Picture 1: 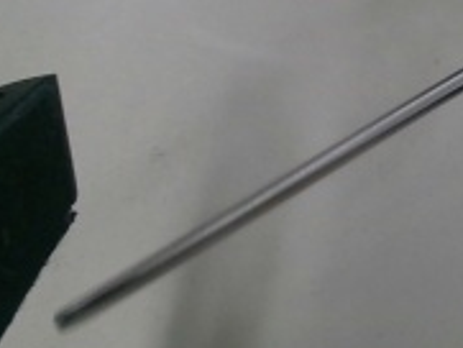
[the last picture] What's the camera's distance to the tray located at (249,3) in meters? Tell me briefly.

0.190 m or so.

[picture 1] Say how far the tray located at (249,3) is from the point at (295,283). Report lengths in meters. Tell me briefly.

approx 0.095 m

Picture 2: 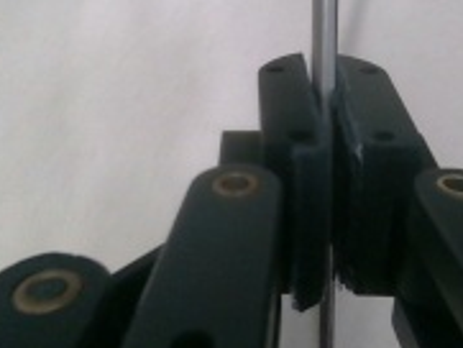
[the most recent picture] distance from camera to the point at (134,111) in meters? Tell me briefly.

About 0.158 m.

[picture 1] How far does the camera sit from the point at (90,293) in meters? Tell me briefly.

Looks like 0.165 m.

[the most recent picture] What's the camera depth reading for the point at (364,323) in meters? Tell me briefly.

Depth: 0.157 m.

